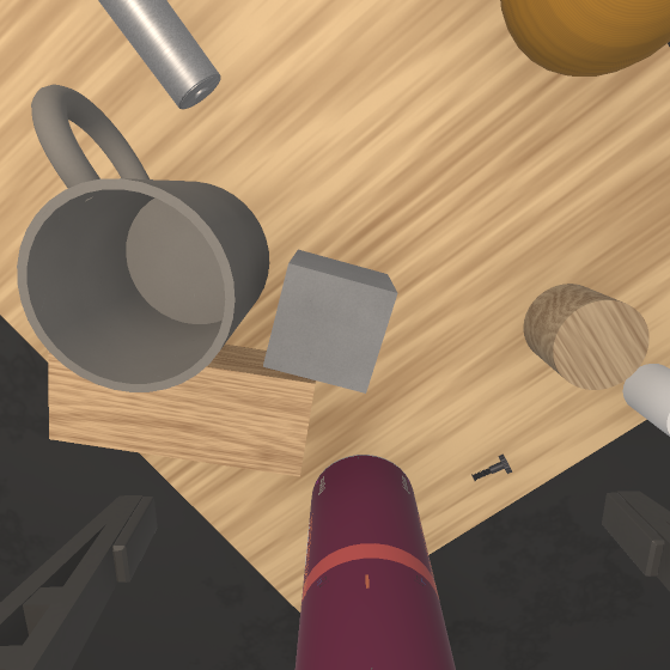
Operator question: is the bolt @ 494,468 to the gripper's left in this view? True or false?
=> False.
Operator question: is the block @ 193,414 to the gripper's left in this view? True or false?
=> True.
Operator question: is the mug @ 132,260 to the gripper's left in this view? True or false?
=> True.
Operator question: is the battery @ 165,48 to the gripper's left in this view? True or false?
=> True.
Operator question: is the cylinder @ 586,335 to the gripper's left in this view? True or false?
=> False.
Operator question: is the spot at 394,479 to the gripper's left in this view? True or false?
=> False.
